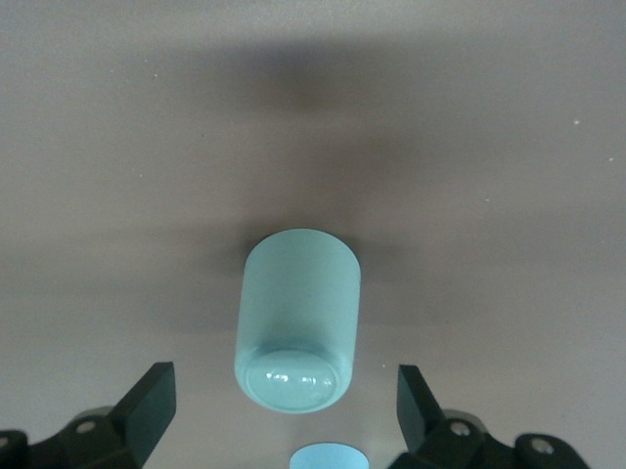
> how much do we shift the wrist sideways to center the fingers on the light blue cup at <298, 308>
(Unit: millimetres)
right 3 millimetres
> How far is the light blue cup at <298, 308> in front of your fingers, counting only the direction they point? (Unit: millimetres)
19 millimetres
